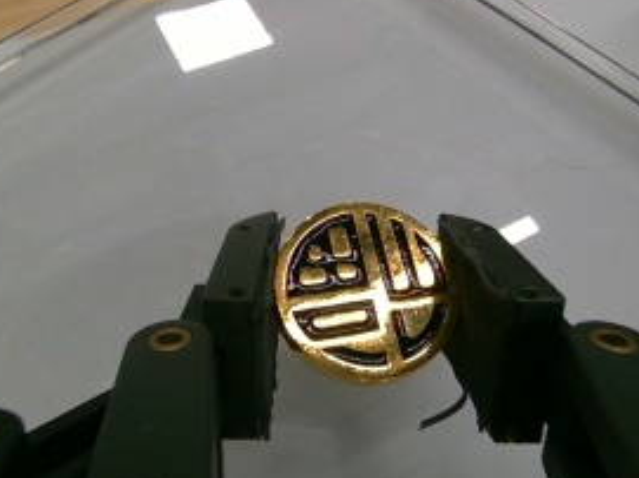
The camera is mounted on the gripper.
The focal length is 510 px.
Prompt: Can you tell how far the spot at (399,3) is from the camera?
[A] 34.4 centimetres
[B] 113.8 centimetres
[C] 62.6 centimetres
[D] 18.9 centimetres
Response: D

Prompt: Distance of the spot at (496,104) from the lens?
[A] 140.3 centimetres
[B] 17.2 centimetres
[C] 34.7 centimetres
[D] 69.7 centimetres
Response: B

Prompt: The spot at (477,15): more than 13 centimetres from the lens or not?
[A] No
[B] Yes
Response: B

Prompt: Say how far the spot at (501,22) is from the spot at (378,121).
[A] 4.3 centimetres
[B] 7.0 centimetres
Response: B

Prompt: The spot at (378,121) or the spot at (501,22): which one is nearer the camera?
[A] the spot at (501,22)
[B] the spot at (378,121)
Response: B

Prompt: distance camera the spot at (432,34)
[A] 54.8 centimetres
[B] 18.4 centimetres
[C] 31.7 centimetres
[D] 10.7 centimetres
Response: B

